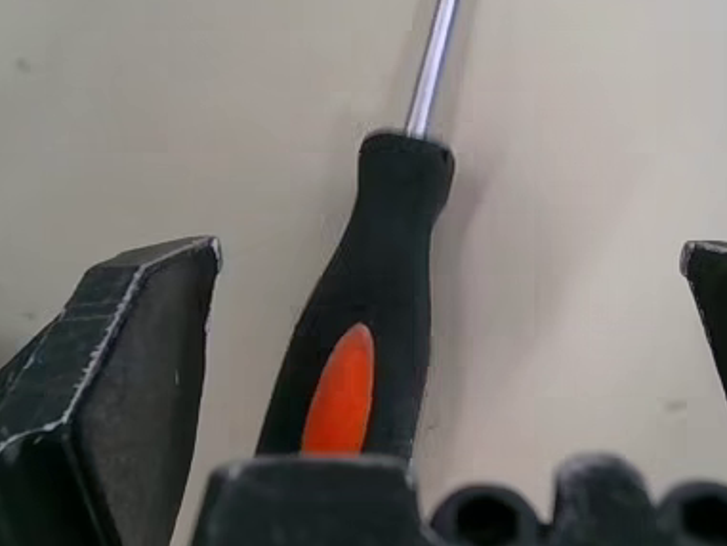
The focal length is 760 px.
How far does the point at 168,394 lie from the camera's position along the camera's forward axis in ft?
0.26

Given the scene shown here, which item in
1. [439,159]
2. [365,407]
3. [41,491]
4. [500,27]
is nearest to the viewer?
[41,491]

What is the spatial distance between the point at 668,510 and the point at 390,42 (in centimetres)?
13.3

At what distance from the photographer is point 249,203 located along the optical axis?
0.15 m

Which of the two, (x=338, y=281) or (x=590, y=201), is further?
(x=590, y=201)

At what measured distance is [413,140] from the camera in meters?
0.14

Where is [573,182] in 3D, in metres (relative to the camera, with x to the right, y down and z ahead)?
(0.045, -0.019, 0.157)

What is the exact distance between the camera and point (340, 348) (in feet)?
0.39

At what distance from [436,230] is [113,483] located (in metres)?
0.10

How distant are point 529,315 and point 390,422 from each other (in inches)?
1.66

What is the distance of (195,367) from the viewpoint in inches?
3.71

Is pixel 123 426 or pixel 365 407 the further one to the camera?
pixel 365 407

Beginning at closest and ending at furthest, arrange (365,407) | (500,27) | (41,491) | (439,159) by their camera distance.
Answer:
(41,491) < (365,407) < (439,159) < (500,27)

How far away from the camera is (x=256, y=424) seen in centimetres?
13.5

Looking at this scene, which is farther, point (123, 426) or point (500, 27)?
point (500, 27)

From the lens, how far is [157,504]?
7.5 cm

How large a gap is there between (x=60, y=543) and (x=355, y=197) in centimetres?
8.8

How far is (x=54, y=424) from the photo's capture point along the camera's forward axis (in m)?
0.06

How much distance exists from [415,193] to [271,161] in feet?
0.12

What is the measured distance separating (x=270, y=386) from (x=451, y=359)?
34mm

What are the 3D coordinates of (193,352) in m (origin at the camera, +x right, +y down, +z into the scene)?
(-0.021, 0.010, 0.093)

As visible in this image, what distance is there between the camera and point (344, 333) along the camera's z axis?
121 mm

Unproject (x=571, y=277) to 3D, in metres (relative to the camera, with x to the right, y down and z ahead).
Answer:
(0.042, 0.001, 0.148)
